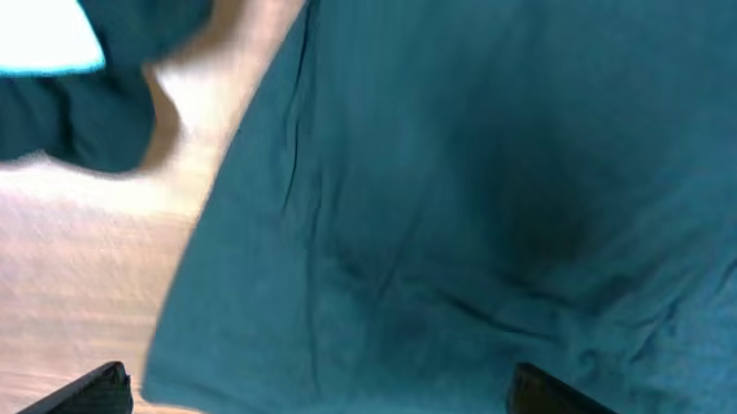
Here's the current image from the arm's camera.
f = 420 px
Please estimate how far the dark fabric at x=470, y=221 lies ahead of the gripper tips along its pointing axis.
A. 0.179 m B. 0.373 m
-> A.
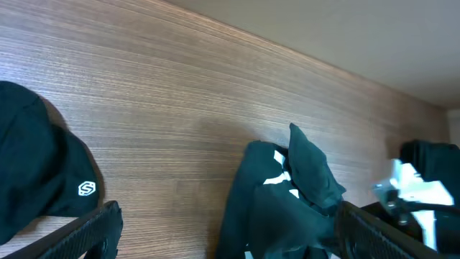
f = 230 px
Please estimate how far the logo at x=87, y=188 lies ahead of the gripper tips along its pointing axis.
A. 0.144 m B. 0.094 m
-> A.
